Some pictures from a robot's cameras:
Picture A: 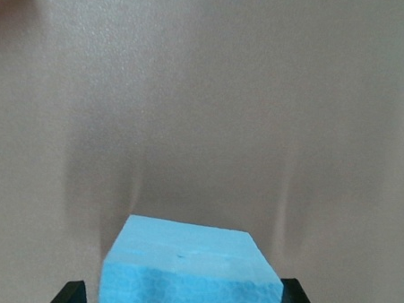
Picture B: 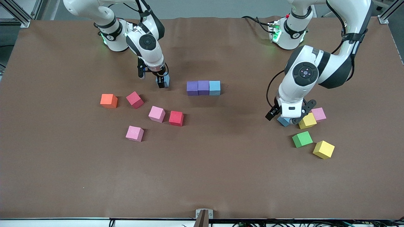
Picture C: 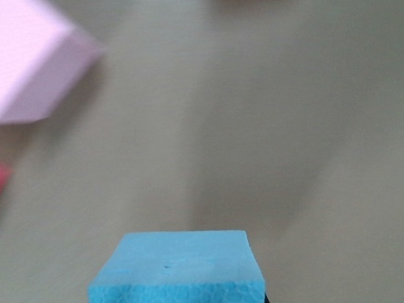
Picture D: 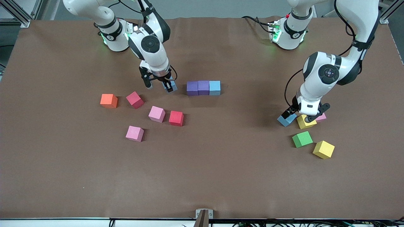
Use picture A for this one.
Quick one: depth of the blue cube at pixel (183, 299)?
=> About 11 cm
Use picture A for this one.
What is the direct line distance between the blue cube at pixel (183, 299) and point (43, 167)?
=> About 10 cm
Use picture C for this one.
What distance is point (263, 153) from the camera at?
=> About 23 cm
